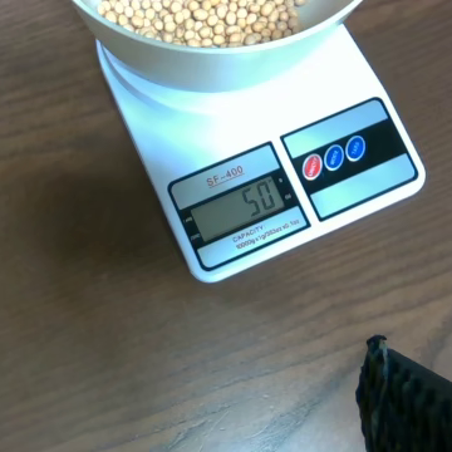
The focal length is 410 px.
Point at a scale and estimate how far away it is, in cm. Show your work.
Position in the image: (279, 157)
Endpoints: (146, 167), (371, 68)
Size in the image = sqrt((371 - 146)**2 + (167 - 68)**2) = 246 px
Real size ~ 15.0 cm
Distance from the camera = focal length * real size / size in the image = 410 * 15.0 / 246 = 25.0 cm
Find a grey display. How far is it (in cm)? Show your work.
Position in the image: (254, 200)
Endpoints: (198, 226), (278, 190)
Size in the image = sqrt((278 - 198)**2 + (226 - 190)**2) = 88 px
Real size ~ 5.1 cm
Distance from the camera = focal length * real size / size in the image = 410 * 5.1 / 88 = 23.8 cm
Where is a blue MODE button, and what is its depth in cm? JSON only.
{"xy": [354, 148], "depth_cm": 23.9}
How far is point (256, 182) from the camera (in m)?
0.236
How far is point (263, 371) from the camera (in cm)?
23.0
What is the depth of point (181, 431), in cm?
22.4
